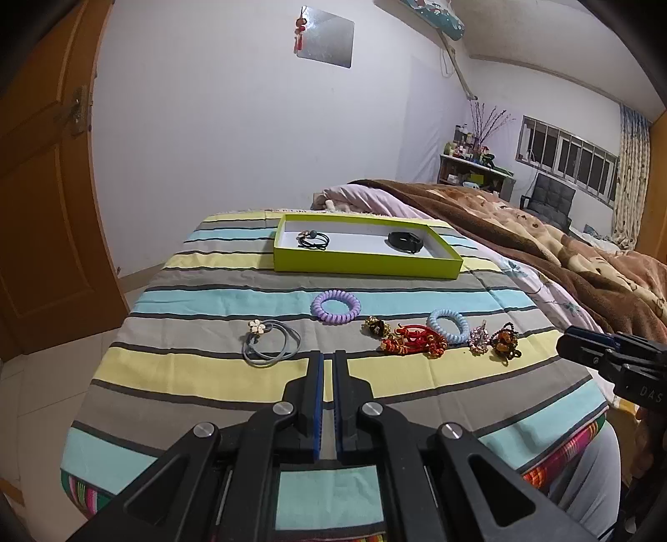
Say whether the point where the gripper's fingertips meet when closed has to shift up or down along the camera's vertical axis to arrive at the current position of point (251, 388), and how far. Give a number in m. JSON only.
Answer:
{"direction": "down", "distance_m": 0.045}

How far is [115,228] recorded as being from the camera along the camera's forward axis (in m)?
0.904

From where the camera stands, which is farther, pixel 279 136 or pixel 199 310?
pixel 279 136

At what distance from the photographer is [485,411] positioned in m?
0.180

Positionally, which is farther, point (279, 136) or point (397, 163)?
point (397, 163)

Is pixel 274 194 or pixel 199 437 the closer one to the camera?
pixel 199 437

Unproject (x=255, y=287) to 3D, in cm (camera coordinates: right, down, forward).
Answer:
(-9.3, -0.5, 30.7)

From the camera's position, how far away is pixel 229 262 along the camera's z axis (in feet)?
1.165

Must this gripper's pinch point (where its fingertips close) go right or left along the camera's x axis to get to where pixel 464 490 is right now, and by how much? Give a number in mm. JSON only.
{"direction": "right", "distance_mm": 33}

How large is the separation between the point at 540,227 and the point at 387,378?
120.5 cm

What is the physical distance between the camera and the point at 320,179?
60.65 inches

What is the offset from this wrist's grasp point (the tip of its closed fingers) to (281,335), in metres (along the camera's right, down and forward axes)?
(-0.049, 0.009, 0.116)

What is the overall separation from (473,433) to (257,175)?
1.442m

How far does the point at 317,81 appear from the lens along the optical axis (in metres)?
1.130

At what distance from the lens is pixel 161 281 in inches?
11.74

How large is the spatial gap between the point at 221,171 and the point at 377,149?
3.740ft

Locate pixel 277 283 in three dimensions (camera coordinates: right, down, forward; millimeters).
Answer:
(-68, -10, 320)

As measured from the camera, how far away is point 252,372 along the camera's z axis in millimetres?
206

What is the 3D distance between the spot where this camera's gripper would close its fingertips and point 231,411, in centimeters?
10.4

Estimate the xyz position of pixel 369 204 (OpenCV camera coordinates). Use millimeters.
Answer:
(123, -275, 776)

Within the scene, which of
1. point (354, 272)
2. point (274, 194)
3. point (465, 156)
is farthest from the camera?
point (465, 156)

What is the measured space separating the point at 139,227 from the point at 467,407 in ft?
4.642

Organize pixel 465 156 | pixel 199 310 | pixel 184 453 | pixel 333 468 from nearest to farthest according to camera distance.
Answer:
pixel 184 453 → pixel 333 468 → pixel 199 310 → pixel 465 156

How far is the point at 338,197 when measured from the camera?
0.840m

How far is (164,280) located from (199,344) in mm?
144

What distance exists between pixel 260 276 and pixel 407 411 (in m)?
0.241

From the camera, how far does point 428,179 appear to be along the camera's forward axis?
224.9 cm
